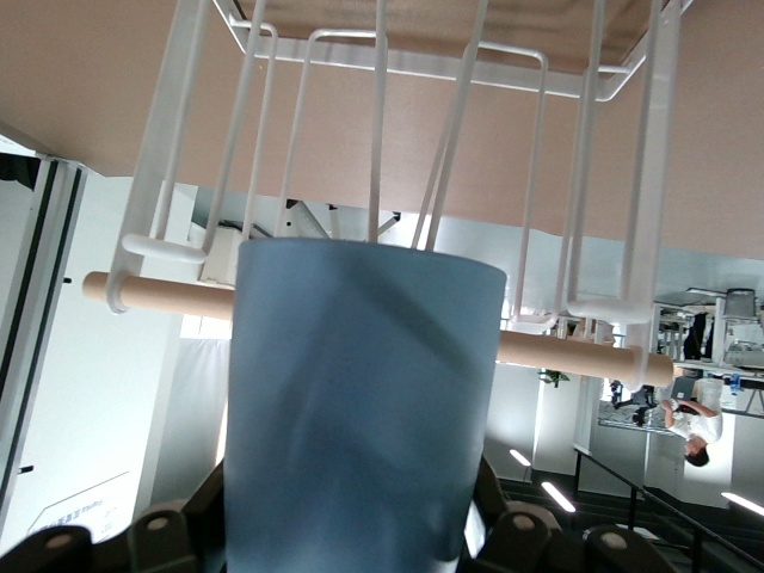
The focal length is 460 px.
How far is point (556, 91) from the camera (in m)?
0.27
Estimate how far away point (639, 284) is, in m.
0.15
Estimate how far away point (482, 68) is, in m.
0.27
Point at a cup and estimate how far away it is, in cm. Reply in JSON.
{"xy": [358, 407], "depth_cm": 9.3}
